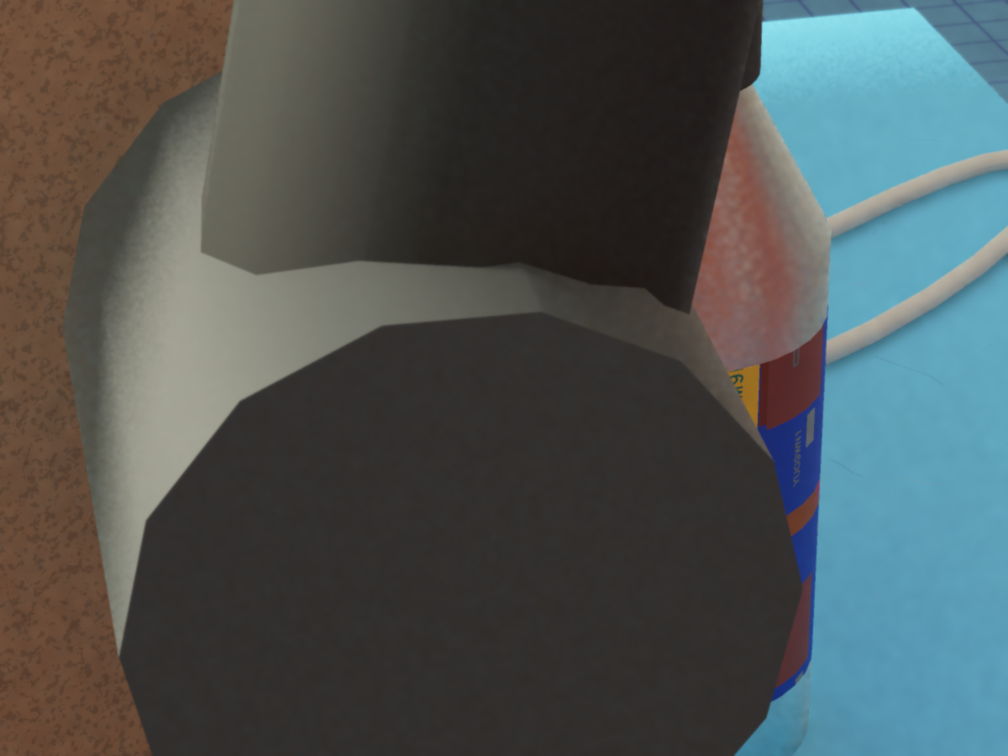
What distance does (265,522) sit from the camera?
0.373 meters

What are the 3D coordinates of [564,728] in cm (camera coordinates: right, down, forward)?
(0.6, 3.7, 39.1)

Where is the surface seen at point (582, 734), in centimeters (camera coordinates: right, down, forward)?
(0.8, 3.8, 39.1)

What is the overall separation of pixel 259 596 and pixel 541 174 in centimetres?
5.2

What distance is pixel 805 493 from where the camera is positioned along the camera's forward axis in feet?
2.093

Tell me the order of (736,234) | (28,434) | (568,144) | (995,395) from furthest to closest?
(995,395)
(736,234)
(28,434)
(568,144)

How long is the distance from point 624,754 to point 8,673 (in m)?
0.120

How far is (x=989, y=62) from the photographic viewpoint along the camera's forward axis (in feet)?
8.747

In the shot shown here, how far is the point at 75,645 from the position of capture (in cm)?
48.9

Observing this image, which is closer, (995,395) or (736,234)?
(736,234)

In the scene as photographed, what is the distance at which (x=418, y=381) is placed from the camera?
0.369 meters

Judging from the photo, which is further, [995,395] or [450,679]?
[995,395]

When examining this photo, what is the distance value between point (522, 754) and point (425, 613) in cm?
2.1

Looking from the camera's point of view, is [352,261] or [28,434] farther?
[28,434]

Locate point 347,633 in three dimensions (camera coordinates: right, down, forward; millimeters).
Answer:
(-16, 26, 381)

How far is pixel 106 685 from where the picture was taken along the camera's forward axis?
495 mm

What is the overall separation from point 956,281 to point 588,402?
1.525 feet

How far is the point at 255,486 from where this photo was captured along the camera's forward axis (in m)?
0.371

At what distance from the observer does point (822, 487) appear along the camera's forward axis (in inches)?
29.55

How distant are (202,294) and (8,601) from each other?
103mm

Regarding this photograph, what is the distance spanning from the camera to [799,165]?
89.5 centimetres

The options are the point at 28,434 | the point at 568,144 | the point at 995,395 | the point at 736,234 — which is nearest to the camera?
the point at 568,144

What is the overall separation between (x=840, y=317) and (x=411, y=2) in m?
0.462
